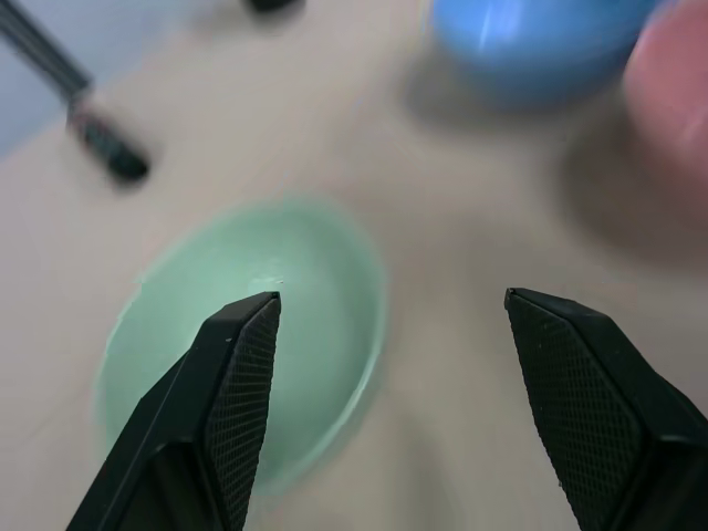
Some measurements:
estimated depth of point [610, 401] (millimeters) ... 63
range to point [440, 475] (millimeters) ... 177
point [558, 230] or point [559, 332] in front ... point [559, 332]
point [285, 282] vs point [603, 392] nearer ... point [603, 392]
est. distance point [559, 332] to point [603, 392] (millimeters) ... 15
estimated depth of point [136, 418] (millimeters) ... 62
